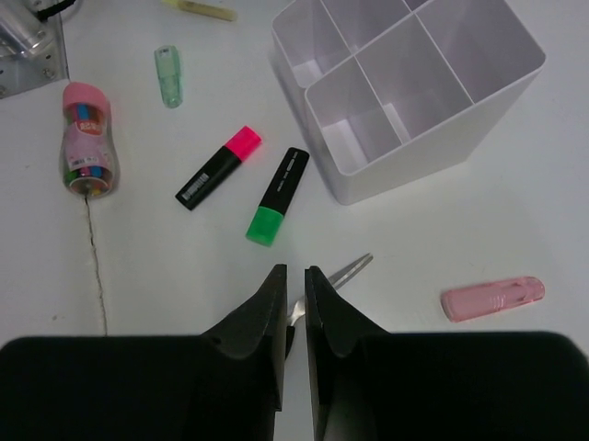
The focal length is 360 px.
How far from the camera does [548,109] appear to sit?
37.2cm

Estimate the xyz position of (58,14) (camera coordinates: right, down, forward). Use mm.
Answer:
(-323, -281, 476)

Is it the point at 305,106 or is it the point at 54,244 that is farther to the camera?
the point at 54,244

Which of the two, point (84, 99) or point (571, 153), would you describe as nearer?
point (571, 153)

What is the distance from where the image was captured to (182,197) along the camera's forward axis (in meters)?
0.359

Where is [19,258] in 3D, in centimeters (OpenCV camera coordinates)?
(-28.3, 3.4, 36.0)

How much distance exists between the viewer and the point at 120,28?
0.465 m

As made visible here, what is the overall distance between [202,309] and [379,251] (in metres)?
0.172

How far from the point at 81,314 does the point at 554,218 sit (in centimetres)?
45.0

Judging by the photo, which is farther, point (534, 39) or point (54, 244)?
point (54, 244)

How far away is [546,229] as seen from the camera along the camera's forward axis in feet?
1.081

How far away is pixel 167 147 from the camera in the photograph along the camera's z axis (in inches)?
15.58

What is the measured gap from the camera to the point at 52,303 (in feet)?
1.120

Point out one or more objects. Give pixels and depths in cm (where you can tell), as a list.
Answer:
- white organizer tray (433, 148): 29.5 cm
- pink-capped clear tub (86, 140)
- green-ended highlighter (278, 195): 34.9 cm
- pink-ended highlighter (219, 167): 36.5 cm

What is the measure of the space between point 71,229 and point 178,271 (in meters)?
0.126

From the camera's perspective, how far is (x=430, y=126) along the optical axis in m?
0.322

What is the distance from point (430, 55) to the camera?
0.924 ft

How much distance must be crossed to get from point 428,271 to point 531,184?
0.447 ft
